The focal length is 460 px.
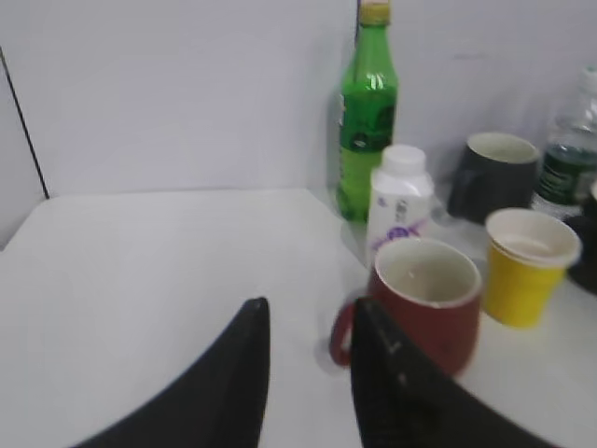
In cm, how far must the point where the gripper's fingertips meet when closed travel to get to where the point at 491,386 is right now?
29.2

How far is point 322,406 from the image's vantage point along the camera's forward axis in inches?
13.20

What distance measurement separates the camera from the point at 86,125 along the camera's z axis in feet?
1.882

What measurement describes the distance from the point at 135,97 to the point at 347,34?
26.5cm

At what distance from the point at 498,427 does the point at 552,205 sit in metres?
0.530

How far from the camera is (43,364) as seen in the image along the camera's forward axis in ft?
1.207

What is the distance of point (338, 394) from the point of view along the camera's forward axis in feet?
1.136

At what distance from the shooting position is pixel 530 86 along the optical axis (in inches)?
23.25

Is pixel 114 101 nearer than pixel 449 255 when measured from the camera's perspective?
No

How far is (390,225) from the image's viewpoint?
1.487 ft

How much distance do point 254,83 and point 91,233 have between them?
263mm

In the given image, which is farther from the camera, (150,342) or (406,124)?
(406,124)

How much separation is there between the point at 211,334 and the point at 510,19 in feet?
1.607

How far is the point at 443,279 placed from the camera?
15.27 inches

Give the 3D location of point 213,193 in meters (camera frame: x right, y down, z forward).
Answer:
(-0.120, -0.021, 0.642)

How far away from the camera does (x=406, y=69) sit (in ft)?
1.866

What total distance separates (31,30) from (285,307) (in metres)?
0.417

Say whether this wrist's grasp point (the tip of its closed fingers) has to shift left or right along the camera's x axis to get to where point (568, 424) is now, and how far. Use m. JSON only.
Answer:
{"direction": "right", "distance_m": 0.187}

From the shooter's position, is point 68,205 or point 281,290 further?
point 68,205

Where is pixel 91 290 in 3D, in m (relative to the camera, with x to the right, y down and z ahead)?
(-0.202, 0.080, 0.452)

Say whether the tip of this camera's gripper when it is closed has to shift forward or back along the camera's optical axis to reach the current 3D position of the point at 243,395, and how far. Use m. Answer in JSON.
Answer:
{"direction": "back", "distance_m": 0.039}

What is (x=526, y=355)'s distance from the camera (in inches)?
15.01

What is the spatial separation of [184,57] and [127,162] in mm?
159

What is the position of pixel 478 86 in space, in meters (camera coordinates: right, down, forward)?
(0.229, -0.155, 0.586)

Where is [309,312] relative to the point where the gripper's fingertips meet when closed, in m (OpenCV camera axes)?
(0.008, 0.066, 0.312)
